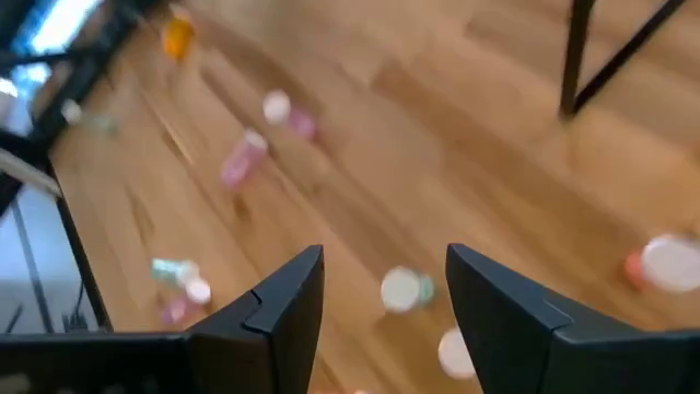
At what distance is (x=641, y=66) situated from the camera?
27.0 centimetres

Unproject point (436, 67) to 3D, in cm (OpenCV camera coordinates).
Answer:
(7.7, -12.5, 34.0)

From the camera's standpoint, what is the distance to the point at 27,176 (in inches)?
22.68

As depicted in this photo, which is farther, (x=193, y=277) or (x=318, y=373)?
(x=193, y=277)

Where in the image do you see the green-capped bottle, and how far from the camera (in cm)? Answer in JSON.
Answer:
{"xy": [404, 289], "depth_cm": 25.4}

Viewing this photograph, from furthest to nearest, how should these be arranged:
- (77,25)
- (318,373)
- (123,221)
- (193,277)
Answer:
1. (77,25)
2. (123,221)
3. (193,277)
4. (318,373)

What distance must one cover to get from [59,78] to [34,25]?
0.863 feet

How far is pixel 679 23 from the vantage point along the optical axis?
26.5 cm

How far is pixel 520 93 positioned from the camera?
30.3 cm

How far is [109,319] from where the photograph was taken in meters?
0.47

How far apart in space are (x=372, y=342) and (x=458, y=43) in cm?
28.7

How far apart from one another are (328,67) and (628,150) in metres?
0.29

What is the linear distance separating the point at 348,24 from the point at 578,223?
306 mm

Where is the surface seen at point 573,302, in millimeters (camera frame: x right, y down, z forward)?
(43, 21, 69)

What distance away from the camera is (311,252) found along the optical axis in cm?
9.9

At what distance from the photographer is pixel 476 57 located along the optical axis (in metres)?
0.33

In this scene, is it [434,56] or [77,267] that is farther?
[77,267]

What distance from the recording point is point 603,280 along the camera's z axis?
252 millimetres
